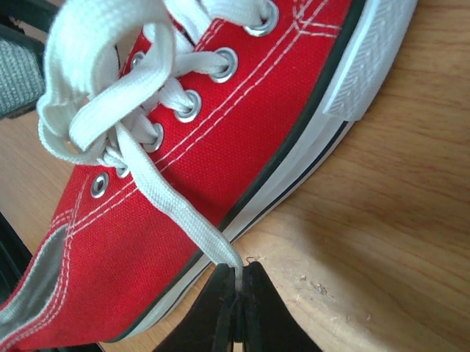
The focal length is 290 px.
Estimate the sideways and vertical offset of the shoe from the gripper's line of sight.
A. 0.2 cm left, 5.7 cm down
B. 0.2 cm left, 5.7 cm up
B
